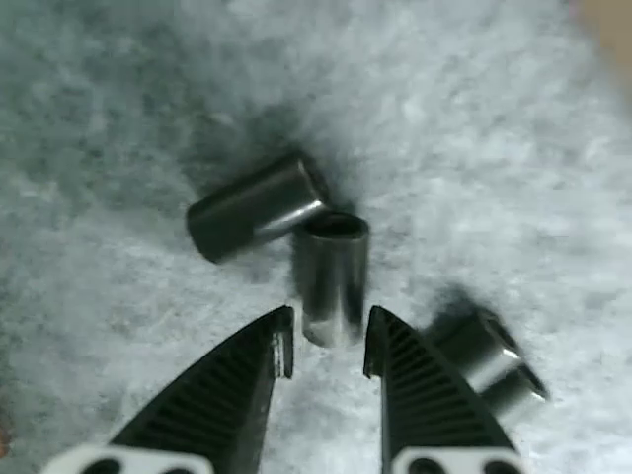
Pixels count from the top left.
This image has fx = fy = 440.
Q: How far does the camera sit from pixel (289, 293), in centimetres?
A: 13.2 centimetres, roughly.
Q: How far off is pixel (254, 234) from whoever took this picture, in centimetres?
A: Roughly 11.0 centimetres.
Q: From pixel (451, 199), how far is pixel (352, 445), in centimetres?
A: Roughly 9.4 centimetres.
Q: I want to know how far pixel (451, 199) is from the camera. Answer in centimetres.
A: 11.9 centimetres.
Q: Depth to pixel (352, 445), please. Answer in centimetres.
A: Roughly 15.7 centimetres.
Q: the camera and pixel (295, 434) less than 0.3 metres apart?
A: Yes.
